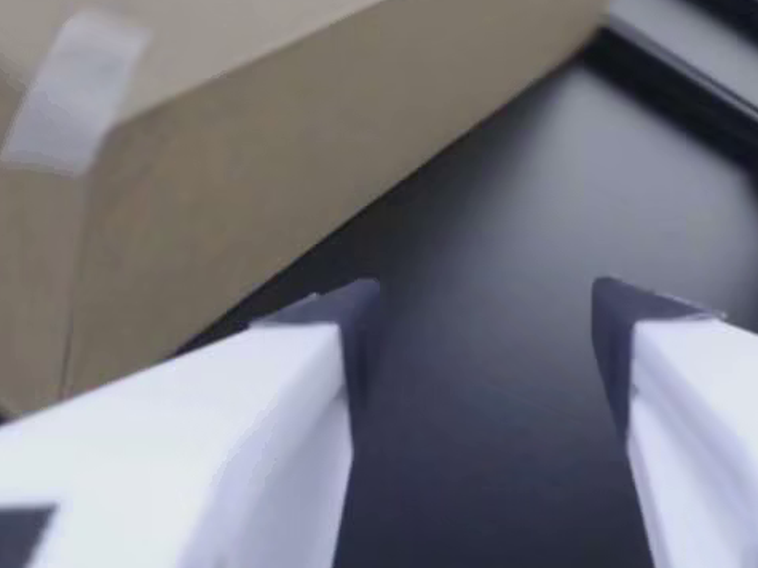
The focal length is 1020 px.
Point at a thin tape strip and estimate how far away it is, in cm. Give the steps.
Location: (69, 109)
Endpoints: (35, 77), (116, 118)
Size in pixels = √((116 - 35)² + (118 - 77)²) = 91 px
Physical size ≈ 2.1 cm
Distance = focal length × physical size / size in pixels = 1020 × 2.1 / 91 = 23.5 cm
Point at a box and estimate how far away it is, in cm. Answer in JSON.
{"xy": [339, 21], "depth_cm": 30.0}
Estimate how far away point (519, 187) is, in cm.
48.1
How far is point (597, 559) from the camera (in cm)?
34.6
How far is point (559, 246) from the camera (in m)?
0.460
